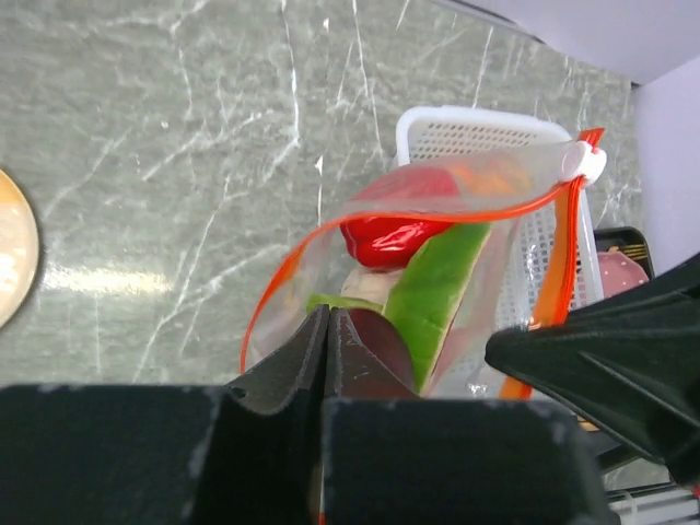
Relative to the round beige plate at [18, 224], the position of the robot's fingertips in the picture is lower.
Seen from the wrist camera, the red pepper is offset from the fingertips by 2.8 cm right.
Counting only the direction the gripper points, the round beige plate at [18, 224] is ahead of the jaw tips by 19.0 cm.
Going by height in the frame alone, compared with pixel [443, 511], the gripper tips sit higher.
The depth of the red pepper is 28.8 cm.
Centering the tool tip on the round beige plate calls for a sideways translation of 29.9 cm left.
